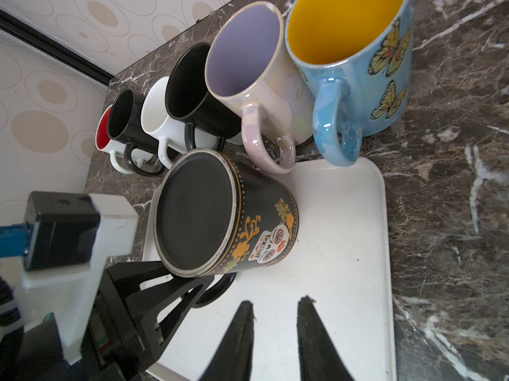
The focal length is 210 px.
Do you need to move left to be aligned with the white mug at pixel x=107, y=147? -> Yes.
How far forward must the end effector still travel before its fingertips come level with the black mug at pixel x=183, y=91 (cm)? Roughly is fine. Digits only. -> 24
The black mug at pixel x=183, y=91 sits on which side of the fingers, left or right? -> left
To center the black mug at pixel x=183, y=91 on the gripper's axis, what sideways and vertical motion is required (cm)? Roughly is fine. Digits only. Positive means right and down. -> (-12, -7)
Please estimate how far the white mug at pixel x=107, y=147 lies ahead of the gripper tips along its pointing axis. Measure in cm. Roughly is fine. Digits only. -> 31
